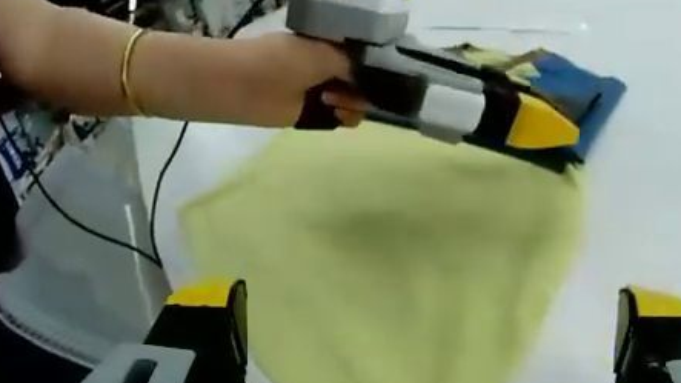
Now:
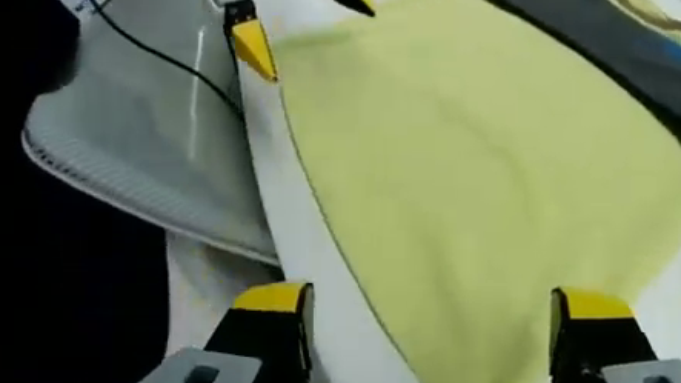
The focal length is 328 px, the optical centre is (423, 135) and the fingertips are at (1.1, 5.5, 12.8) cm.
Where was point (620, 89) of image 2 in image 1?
[474, 148]
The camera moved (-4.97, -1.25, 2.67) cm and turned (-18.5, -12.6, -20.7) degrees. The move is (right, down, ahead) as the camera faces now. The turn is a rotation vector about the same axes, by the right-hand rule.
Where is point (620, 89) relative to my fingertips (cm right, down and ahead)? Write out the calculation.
In image 1: (474, 148)
Lens distortion: too large to triangulate
Estimated depth ≈ 22.3 cm
Right of the camera ≈ 15.5 cm
Down from the camera ≈ -3.6 cm
From the fingertips = (right, down, depth) - fingertips = (15.5, -3.6, 22.3) - (1.1, 5.5, 12.8) = (14.4, -9.1, 9.5) cm
Between the fingers? no
